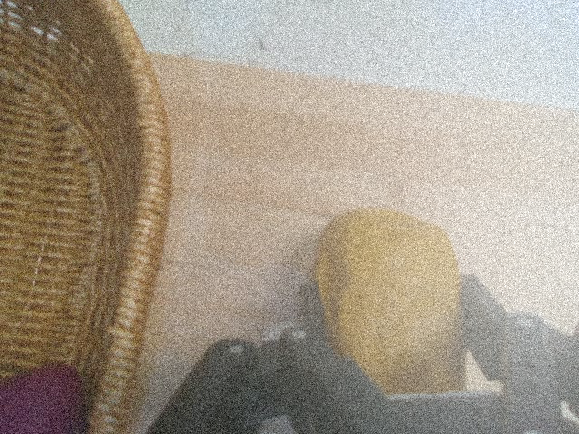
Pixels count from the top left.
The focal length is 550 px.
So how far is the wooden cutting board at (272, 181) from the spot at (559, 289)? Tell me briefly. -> 13.6 cm
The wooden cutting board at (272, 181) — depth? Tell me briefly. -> The camera is 25.6 cm from the wooden cutting board at (272, 181).
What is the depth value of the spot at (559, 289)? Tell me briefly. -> The camera is 24.3 cm from the spot at (559, 289).
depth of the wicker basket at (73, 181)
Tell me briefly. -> Its depth is about 25.1 cm.
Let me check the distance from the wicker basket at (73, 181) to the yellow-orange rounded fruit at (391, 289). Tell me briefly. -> Approximately 15.9 cm.
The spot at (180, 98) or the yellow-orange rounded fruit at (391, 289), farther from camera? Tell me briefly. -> The spot at (180, 98) is further away.
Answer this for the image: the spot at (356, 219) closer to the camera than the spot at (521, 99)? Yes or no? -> Yes
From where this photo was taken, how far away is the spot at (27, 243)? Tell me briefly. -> Depth: 24.3 cm.
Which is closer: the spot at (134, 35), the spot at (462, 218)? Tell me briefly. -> The spot at (134, 35), it seems.
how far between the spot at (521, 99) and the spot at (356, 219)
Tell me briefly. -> Close to 13.1 cm.
